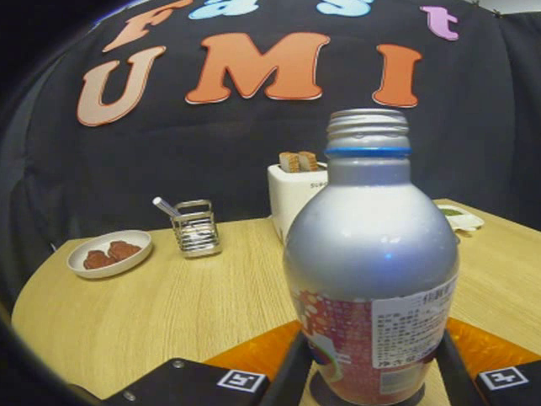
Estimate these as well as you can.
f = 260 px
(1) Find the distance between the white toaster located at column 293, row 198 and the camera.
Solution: Around 351 millimetres.
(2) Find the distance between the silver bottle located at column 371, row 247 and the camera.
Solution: Around 64 millimetres.
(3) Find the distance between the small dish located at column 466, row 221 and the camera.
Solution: Around 368 millimetres.
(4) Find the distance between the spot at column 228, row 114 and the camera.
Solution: Around 533 millimetres.
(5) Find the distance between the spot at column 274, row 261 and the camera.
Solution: Around 356 millimetres.
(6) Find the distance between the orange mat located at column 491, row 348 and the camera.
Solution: Around 52 millimetres.
